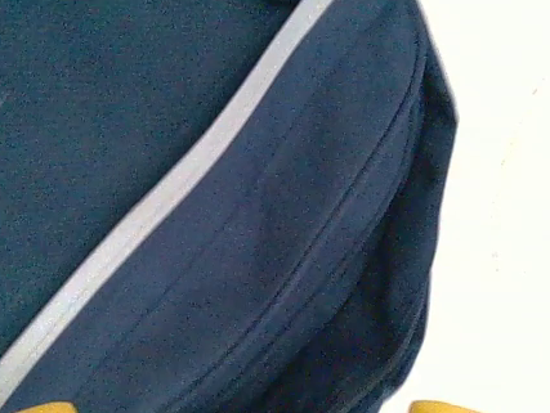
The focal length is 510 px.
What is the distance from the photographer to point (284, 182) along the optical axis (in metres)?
0.194

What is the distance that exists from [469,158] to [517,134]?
0.053 meters

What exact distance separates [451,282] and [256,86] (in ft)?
0.697

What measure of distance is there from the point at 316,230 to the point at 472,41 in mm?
251

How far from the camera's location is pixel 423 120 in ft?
0.816

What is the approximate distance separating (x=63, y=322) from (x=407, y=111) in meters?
0.160

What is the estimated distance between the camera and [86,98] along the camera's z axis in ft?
0.548

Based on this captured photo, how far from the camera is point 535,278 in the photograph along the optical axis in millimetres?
374

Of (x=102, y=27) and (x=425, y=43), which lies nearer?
(x=102, y=27)

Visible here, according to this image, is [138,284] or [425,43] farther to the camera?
[425,43]

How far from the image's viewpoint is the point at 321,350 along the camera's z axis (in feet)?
0.756

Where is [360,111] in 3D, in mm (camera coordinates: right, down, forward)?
(34, -38, 209)

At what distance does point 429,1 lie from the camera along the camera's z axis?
1.200 feet

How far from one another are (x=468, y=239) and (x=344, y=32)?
19.7 cm

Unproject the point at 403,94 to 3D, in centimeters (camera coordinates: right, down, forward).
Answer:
(5.3, -4.7, 22.0)

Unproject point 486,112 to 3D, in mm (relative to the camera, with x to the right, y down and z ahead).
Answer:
(149, -66, 375)

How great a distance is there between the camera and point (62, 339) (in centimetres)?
15.6

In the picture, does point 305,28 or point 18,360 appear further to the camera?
point 305,28

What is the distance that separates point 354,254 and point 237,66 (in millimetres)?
93

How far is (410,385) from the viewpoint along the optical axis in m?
0.311

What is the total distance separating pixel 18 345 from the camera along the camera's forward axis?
150mm
